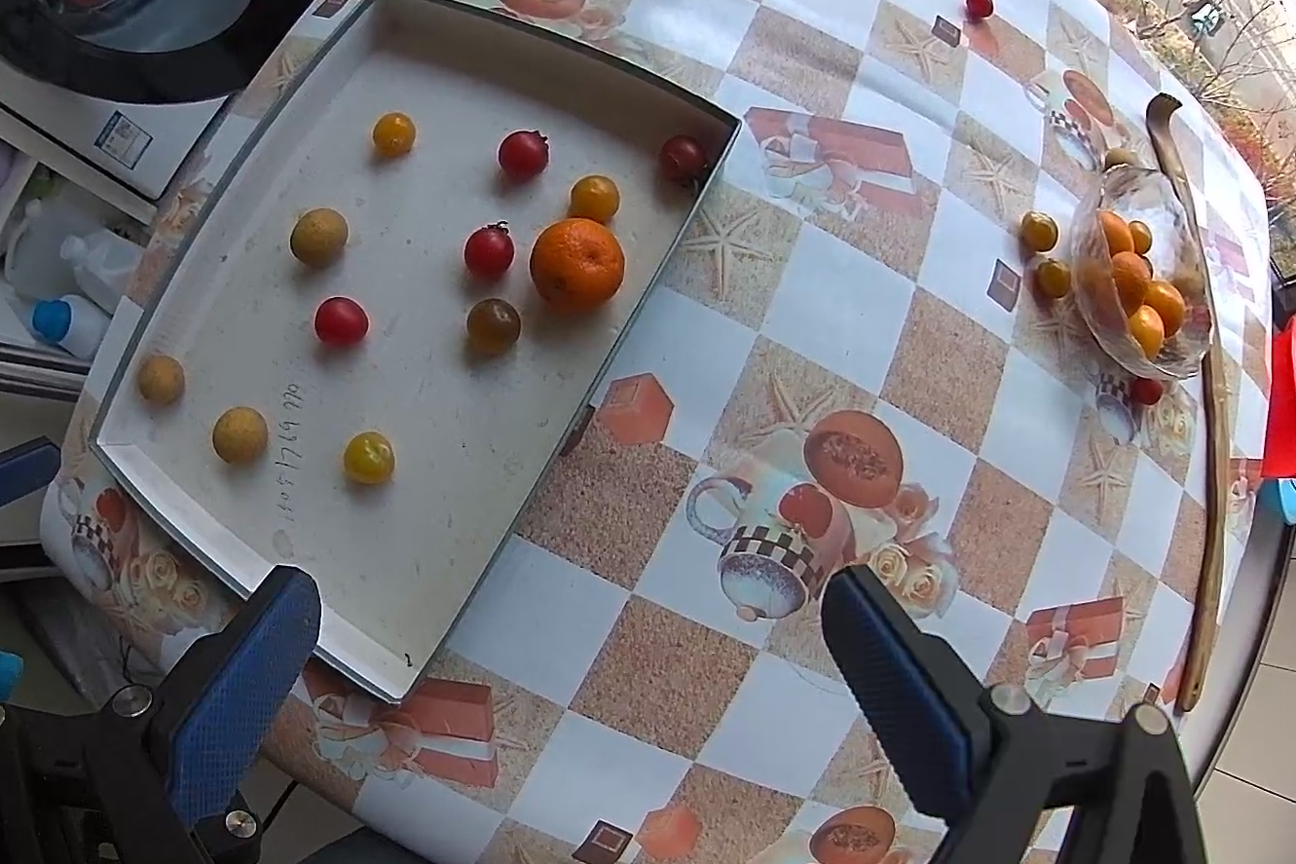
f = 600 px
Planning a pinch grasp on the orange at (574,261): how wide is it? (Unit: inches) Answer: 1.5 in
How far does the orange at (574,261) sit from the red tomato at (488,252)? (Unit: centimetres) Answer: 4.0 cm
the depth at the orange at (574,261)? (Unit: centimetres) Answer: 23.6 cm
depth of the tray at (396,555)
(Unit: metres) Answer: 0.255 m
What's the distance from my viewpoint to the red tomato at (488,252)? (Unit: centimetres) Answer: 25.0 cm
